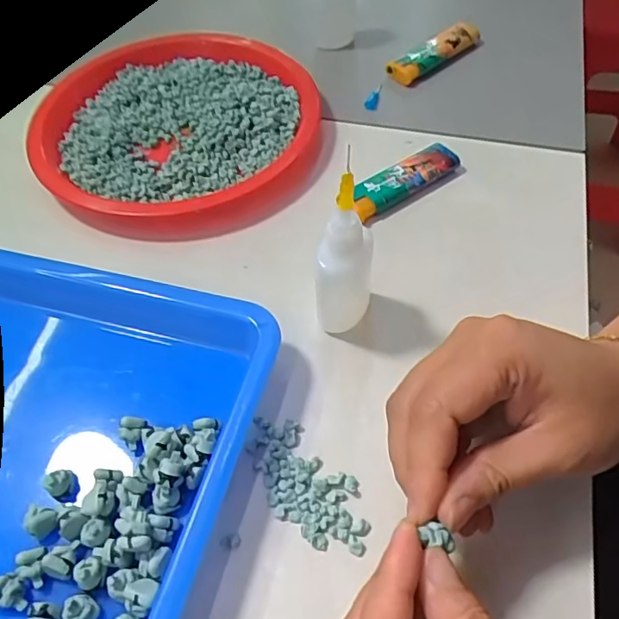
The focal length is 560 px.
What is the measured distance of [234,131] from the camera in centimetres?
35.7

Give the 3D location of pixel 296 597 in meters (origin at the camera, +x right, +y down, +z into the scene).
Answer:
(-0.005, 0.110, 0.215)

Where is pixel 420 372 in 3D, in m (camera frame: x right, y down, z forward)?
(0.040, 0.023, 0.205)

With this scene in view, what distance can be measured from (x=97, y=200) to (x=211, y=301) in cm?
10.9

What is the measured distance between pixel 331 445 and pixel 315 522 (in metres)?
0.035

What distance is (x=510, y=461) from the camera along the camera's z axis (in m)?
0.191

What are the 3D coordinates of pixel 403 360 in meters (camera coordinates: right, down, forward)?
(0.045, 0.025, 0.273)

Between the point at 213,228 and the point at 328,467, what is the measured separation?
15.2cm

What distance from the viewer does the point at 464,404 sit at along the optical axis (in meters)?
0.184

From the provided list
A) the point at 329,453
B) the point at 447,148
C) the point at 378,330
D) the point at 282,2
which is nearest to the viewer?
the point at 329,453

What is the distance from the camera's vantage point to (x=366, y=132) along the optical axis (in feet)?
1.247

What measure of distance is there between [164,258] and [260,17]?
2.267ft

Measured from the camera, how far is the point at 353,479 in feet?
0.778

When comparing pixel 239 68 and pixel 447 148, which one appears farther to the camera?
pixel 239 68

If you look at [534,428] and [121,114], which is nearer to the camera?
[534,428]

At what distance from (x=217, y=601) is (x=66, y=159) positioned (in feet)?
0.916

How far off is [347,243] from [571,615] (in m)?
0.166

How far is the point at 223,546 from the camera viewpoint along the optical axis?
8.82 inches

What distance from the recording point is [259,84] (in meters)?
0.386

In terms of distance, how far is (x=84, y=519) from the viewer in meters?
0.222

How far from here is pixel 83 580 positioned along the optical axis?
0.687 feet

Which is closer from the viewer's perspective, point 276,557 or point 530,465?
point 530,465

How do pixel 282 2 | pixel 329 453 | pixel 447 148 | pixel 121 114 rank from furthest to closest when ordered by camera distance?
pixel 282 2 → pixel 121 114 → pixel 447 148 → pixel 329 453
